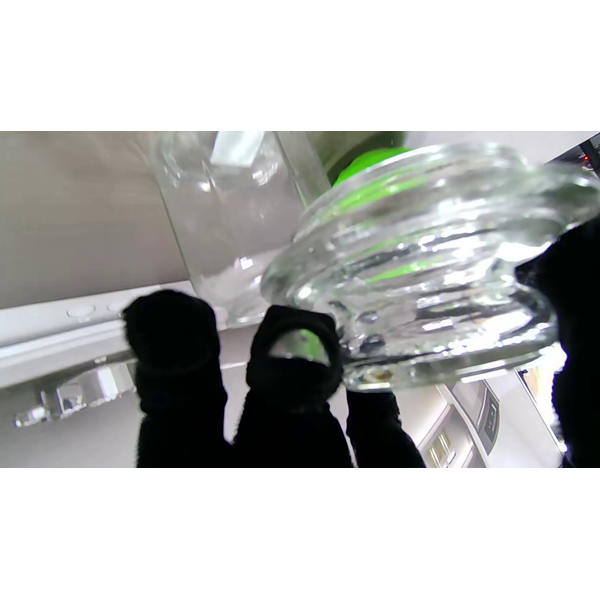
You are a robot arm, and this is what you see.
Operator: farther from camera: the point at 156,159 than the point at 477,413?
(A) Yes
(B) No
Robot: (B) No
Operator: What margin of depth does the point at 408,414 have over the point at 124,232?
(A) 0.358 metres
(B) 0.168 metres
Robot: (A) 0.358 metres
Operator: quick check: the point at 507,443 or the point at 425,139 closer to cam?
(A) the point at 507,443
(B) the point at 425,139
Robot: (B) the point at 425,139
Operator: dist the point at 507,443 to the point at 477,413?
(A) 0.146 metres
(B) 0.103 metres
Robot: (A) 0.146 metres
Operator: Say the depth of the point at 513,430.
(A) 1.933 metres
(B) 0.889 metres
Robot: (B) 0.889 metres
